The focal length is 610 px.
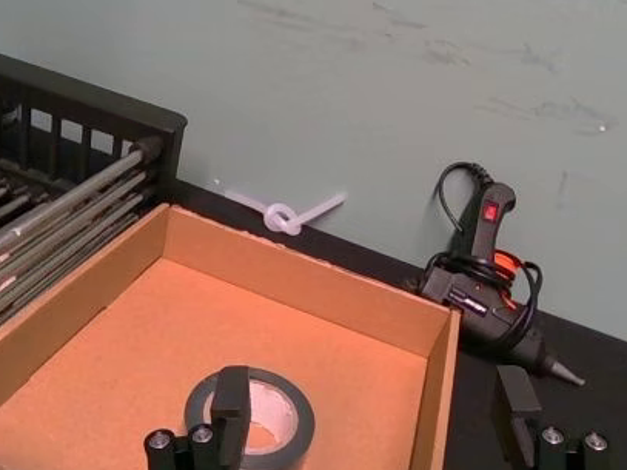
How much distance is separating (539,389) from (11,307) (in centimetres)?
30.3

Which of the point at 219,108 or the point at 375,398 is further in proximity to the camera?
the point at 219,108

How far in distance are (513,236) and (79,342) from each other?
295mm

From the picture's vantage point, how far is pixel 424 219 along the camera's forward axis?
0.454 m

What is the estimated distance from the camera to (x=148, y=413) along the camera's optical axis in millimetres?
300

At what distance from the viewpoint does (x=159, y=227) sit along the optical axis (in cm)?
38.7

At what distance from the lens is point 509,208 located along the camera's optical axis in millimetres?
404

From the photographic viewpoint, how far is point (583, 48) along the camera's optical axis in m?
0.369

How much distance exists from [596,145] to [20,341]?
355 millimetres

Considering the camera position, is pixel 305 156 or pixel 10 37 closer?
pixel 305 156

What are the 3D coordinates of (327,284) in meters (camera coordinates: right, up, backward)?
(0.009, -0.030, -0.381)

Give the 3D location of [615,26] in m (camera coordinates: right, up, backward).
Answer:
(0.188, 0.129, -0.358)

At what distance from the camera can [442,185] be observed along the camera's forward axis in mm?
438

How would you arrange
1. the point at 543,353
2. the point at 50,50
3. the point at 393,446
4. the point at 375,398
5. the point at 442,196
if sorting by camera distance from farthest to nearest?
the point at 50,50
the point at 442,196
the point at 543,353
the point at 375,398
the point at 393,446

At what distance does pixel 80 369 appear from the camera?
1.033 feet

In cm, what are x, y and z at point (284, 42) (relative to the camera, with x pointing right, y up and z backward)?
(-2.1, 13.9, -43.2)

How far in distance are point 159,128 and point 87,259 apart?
0.303ft

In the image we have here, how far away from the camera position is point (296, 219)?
47.4 cm

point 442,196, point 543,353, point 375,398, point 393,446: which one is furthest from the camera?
point 442,196

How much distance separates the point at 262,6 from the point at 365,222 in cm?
17.7

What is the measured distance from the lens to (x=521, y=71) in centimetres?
38.6

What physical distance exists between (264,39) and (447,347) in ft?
0.826

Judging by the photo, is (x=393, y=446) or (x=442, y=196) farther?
(x=442, y=196)
